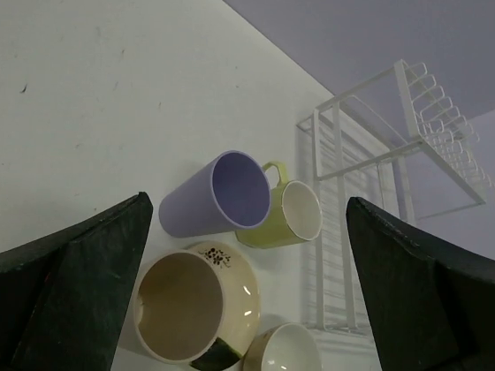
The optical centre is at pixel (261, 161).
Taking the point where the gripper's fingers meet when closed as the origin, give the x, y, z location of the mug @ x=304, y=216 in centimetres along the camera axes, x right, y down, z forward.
(6.8, 6.2, 34.5)

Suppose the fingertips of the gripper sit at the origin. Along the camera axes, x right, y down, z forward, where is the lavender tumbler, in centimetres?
(-3.8, 2.9, 28.5)

